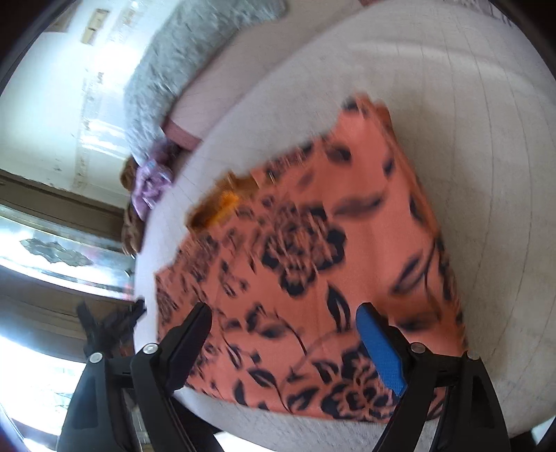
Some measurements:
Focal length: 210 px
Tell me how far into the scene the spot at pixel (405,238) sits, measured from the camera. I need it in centimetres. Leave out the unit. Answer: 10.6
From this vantage point, how far off is the spot at pixel (113,299) (centimetres)? Leave out the unit. Answer: 94.6
Let me check the distance from the spot at pixel (132,140) to the spot at pixel (418,124). I need it in centimetres. Leave out the unit. Answer: 74.2
What depth would a depth sensor at the camera report for the spot at pixel (359,155) (centimetres)? Leave out the unit. Answer: 14.3
